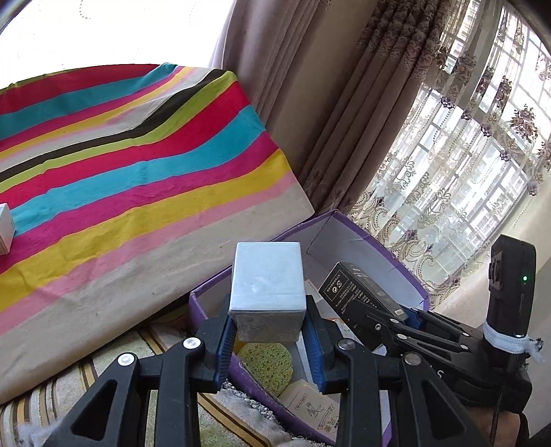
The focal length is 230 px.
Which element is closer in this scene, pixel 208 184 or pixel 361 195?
pixel 208 184

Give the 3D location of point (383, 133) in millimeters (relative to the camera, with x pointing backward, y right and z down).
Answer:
(-796, 436, -373)

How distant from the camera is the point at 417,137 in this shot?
2.726 feet

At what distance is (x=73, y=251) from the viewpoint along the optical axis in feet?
0.511

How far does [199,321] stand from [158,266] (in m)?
0.067

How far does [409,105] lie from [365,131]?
0.750ft

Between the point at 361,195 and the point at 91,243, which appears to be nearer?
the point at 91,243

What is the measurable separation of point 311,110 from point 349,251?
2.267 feet

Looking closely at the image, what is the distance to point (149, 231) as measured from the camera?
0.713 feet

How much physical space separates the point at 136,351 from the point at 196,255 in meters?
0.115

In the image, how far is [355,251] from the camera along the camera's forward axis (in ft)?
1.294

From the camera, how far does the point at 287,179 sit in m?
0.387

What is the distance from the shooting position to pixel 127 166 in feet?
0.944

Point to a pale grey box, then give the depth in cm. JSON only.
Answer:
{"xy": [267, 281], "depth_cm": 9.7}

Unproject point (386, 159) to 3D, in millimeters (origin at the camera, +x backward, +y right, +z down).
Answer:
(-956, 525, -313)

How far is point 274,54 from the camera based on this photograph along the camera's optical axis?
1.356 ft

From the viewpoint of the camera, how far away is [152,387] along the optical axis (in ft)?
0.180

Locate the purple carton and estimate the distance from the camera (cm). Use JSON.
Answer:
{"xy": [363, 237], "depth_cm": 37.9}

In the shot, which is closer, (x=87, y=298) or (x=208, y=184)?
(x=87, y=298)
